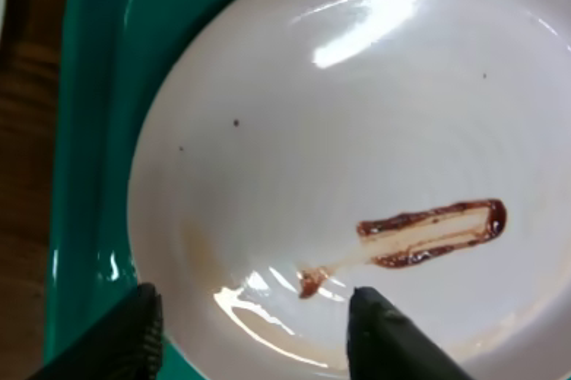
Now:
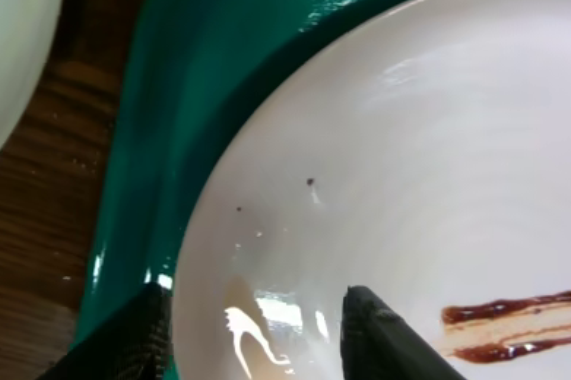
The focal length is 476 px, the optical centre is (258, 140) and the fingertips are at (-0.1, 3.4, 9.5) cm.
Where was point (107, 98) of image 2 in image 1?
[55, 69]
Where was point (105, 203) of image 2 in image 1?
[61, 152]
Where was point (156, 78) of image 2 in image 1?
[90, 48]
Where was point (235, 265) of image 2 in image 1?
[183, 202]
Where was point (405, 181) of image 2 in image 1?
[314, 117]
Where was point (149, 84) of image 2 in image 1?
[84, 53]
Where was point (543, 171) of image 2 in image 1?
[426, 103]
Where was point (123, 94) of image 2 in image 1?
[62, 63]
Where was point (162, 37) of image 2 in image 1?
[89, 15]
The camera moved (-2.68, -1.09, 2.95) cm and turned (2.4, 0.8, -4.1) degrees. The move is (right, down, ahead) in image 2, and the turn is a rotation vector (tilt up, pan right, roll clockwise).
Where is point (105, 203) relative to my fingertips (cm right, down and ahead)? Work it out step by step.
Same point in image 1: (61, 152)
Lens distortion: small
With the camera's turn undone = (61, 152) rotated by (-2.4, -0.8, 4.1) degrees = (52, 158)
Disparity in x = 52 − 105 = -53 px
Pixels from centre = 52 − 258 = -206 px
Depth = (focal length × move right − pixels from centre × move ahead) ÷ disparity = (476 × (-2.68) − (-206) × 2.95) ÷ (-53) = (-1275.68 − (-607.7)) ÷ (-53) = -667.98 ÷ (-53) = 12.6 cm
Right of the camera = (x − centre x) × depth ÷ focal length = (105 − 258) × 12.6 ÷ 476 = -4.0 cm
Down from the camera = (y − centre y) × depth ÷ focal length = (203 − 140) × 12.6 ÷ 476 = 1.7 cm
Offset = (right, down, depth) − fingertips = (-4.0, 1.7, 12.6) − (-0.1, 3.4, 9.5) = (-3.9, -1.7, 3.1) cm
Between the fingers? no
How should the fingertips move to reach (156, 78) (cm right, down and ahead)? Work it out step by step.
Same point in image 1: (90, 48)
Lens distortion: small
With the camera's turn undone = (90, 48) rotated by (-2.4, -0.8, 4.1) degrees = (90, 56)
Disparity in x = 90 − 156 = -66 px
Pixels from centre = 90 − 258 = -168 px
Depth = (focal length × move right − pixels from centre × move ahead) ÷ disparity = (476 × (-2.68) − (-168) × 2.95) ÷ (-66) = (-1275.68 − (-495.6)) ÷ (-66) = -780.08 ÷ (-66) = 11.8 cm
Right of the camera = (x − centre x) × depth ÷ focal length = (156 − 258) × 11.8 ÷ 476 = -2.5 cm
Down from the camera = (y − centre y) × depth ÷ focal length = (78 − 140) × 11.8 ÷ 476 = -1.5 cm
Offset = (right, down, depth) − fingertips = (-2.5, -1.5, 11.8) − (-0.1, 3.4, 9.5) = (-2.4, -4.9, 2.3) cm
Between the fingers? no
